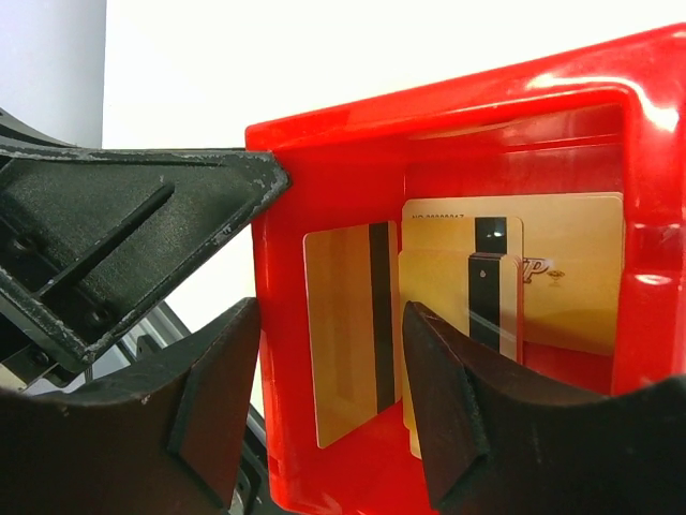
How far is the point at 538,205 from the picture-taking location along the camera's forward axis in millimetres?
157

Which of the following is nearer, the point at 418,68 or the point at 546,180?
the point at 546,180

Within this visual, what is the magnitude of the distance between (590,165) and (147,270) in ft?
0.487

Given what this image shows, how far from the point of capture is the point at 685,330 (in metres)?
0.076

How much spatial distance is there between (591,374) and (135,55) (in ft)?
1.365

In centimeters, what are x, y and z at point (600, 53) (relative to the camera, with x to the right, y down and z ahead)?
(4.7, -3.6, 7.5)

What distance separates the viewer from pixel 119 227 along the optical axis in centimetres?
12.6

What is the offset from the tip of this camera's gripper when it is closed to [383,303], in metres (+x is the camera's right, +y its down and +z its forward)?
(0.022, 0.002, 0.042)

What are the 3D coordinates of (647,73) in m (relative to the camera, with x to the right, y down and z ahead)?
(0.052, -0.031, 0.071)

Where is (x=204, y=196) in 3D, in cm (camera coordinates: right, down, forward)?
(-4.3, -1.9, 13.2)

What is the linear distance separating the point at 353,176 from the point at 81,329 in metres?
0.108

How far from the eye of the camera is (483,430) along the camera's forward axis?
2.72 inches

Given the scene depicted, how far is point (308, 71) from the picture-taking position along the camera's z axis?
229mm

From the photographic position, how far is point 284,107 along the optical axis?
246 mm

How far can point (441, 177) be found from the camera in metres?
0.183

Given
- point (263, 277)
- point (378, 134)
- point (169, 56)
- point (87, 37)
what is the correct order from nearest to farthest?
1. point (378, 134)
2. point (263, 277)
3. point (169, 56)
4. point (87, 37)

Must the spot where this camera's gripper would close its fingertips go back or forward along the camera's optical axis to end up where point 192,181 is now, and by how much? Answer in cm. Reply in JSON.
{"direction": "back", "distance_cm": 1.8}

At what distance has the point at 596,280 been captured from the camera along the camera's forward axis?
0.146 meters

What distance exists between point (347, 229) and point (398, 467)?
10.4 cm

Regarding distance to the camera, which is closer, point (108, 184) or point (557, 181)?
point (108, 184)

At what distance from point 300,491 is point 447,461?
89 mm

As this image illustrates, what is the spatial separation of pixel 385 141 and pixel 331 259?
55 mm

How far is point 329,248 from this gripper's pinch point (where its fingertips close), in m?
0.025

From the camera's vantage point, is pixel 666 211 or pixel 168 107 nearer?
pixel 666 211

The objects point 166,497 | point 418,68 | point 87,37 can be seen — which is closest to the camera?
point 166,497

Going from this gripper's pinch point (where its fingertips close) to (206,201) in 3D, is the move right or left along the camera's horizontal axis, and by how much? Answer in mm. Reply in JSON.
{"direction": "left", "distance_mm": 39}

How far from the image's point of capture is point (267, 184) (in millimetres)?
134
